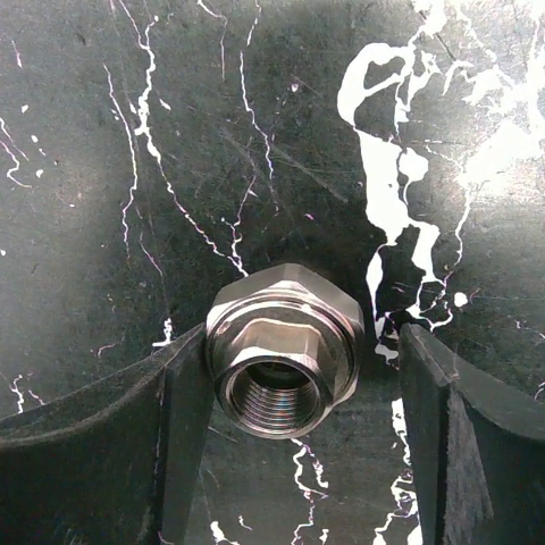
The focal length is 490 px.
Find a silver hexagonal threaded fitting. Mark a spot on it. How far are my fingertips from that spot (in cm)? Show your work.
Where the fingertips would meet: pixel (306, 336), depth ≈ 14.9 cm
Silver hexagonal threaded fitting: pixel (283, 326), depth ≈ 12.2 cm
Ahead = object depth − fingertip depth = 12.2 − 14.9 = -2.7 cm
Right of the fingertips ≈ -0.4 cm
Down from the fingertips ≈ -0.6 cm
Distance = √(ahead² + right² + down²) = √((-2.7)² + (-0.4)² + (-0.6)²) = 2.8 cm
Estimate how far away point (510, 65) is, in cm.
11.8
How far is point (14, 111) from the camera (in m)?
0.12
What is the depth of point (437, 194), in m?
0.13
